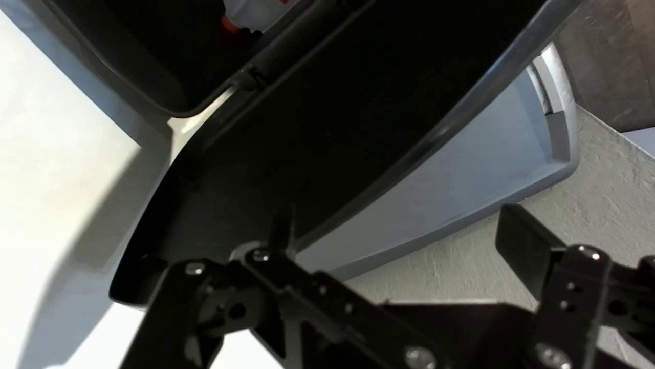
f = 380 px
From where the picture was taken, the point at (467,312) is about 94 millimetres away.
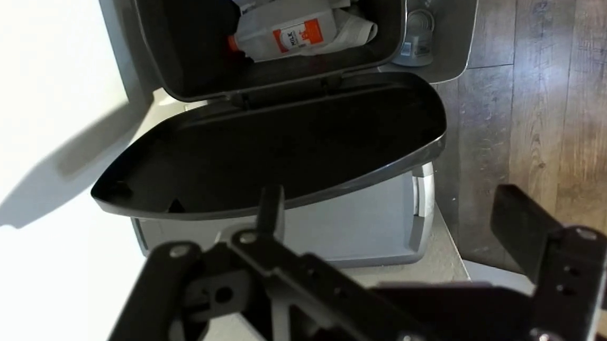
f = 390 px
From where the picture was taken, the milk jug seen at (295,29) is about 864 millimetres away.
